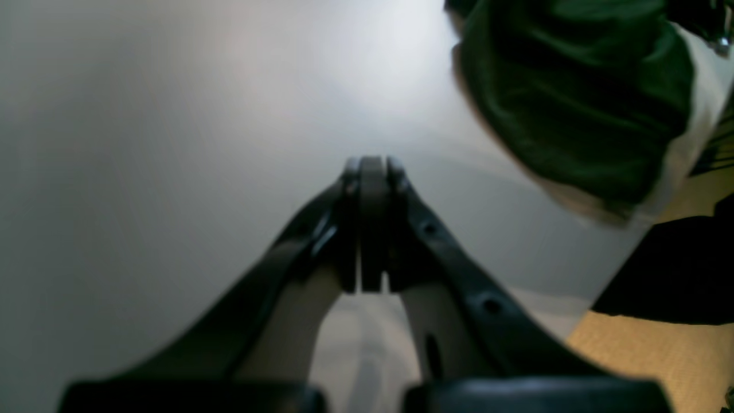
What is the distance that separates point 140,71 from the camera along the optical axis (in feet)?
0.659

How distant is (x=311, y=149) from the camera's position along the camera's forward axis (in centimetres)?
21.6

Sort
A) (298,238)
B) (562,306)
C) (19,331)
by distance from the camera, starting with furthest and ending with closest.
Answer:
(562,306)
(19,331)
(298,238)

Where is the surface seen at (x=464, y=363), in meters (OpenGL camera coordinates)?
(0.018, -0.031, -0.062)

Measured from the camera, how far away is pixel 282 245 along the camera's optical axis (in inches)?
3.08

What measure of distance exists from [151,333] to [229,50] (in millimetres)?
188

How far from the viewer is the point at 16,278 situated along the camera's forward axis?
16.2 centimetres

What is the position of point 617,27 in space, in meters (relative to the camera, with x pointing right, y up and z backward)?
(0.197, 0.147, -0.247)

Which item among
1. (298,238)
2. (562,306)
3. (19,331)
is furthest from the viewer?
(562,306)

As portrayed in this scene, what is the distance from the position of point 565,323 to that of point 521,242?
0.066m

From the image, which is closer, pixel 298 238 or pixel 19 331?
pixel 298 238

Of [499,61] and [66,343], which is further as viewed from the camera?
[499,61]

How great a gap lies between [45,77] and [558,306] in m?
0.374

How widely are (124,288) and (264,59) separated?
171 millimetres

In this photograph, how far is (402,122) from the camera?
238 millimetres

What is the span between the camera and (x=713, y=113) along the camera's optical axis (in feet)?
1.059

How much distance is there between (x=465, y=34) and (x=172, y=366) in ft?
0.971

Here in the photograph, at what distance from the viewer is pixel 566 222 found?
25.0 centimetres

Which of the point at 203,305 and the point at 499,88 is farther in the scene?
the point at 499,88

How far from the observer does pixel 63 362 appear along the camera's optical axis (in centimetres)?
15.8

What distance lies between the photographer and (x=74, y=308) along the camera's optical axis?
0.541ft

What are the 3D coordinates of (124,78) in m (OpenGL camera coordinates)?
(-0.159, 0.084, -0.197)

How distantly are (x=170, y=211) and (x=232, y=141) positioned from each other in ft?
0.189
